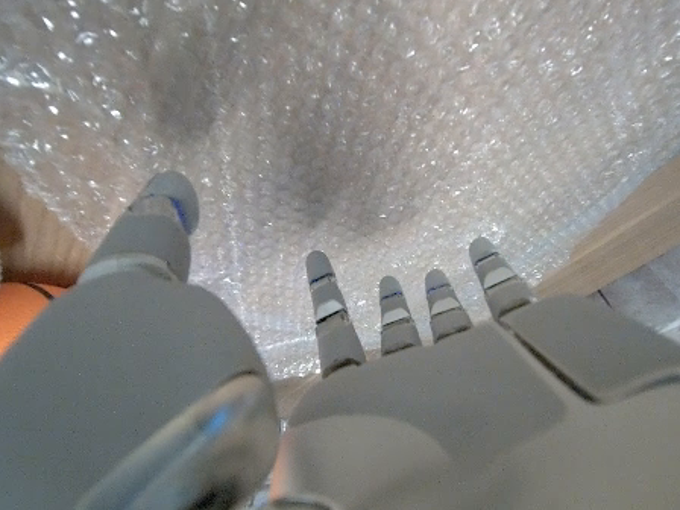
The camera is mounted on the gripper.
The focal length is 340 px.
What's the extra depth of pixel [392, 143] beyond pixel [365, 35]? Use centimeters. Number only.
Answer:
4.8
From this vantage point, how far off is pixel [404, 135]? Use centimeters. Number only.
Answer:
19.5
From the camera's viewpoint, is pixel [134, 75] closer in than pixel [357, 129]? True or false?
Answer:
True
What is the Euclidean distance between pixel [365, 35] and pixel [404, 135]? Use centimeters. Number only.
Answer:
5.8
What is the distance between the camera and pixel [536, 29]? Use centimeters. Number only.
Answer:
16.3
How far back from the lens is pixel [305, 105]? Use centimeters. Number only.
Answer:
16.8
